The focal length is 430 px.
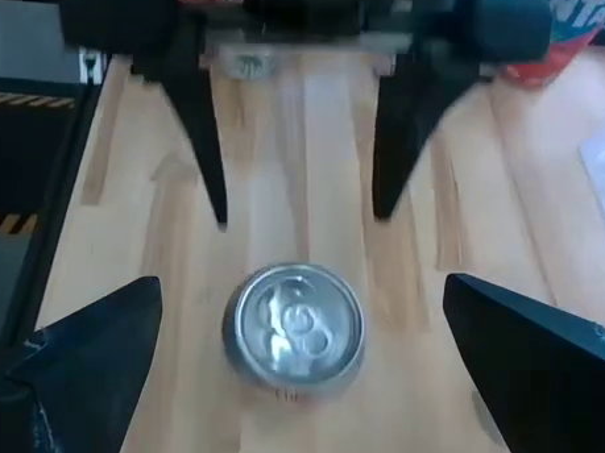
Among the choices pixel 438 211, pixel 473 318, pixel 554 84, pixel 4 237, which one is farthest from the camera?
pixel 4 237

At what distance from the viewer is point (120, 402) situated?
82 millimetres

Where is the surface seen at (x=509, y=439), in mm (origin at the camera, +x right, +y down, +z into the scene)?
(41, 43, 88)

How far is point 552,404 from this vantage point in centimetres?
7.6

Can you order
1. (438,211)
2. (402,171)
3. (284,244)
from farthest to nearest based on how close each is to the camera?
(438,211), (284,244), (402,171)

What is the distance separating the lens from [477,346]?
97 millimetres

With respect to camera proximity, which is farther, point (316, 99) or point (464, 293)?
point (316, 99)

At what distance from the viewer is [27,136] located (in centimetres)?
127.4

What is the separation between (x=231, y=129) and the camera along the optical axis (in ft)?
1.224

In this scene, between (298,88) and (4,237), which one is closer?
(298,88)

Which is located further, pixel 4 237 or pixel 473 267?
pixel 4 237

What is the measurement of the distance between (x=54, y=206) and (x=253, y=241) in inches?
6.13

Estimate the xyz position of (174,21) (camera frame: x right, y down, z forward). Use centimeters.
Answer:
(-4.4, -7.0, 14.3)

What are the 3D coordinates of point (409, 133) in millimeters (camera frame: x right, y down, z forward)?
(46, -41, 191)

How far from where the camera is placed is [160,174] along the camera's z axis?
34.2cm

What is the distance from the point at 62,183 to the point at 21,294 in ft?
0.303

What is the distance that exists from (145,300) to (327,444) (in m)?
0.217

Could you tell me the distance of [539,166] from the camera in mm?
400

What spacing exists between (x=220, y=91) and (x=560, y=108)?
0.335 meters

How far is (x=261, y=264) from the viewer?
31.7 centimetres

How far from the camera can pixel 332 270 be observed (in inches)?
12.74

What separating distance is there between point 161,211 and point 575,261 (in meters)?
0.332

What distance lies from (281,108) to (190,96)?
244 millimetres
